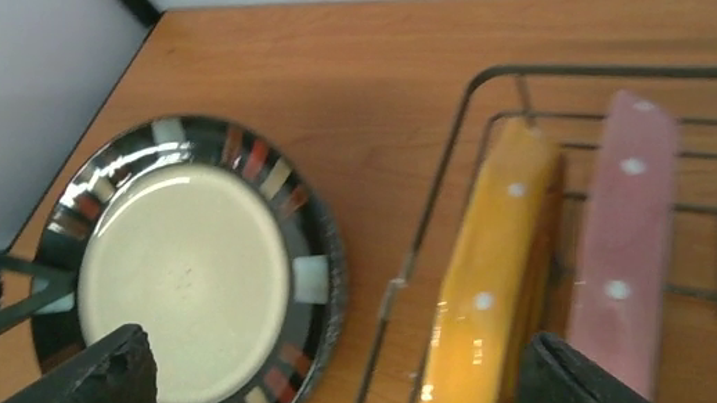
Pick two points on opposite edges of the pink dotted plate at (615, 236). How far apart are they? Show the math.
True span ≈ 3.1 cm
Edges: (579, 239), (670, 249)
Span in pixels = sqrt((670 - 579)^2 + (249 - 239)^2) = 92 px
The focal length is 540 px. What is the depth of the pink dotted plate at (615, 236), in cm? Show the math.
Distance from the camera = focal length * true span / span in pixels = 540 * 3.1 / 92 = 18.2 cm
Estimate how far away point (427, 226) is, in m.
0.431
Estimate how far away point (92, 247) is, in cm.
39.1
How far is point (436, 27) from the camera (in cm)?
54.7
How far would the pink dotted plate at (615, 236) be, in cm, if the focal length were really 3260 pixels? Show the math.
Distance from the camera = focal length * true span / span in pixels = 3260 * 3.1 / 92 = 109.8 cm
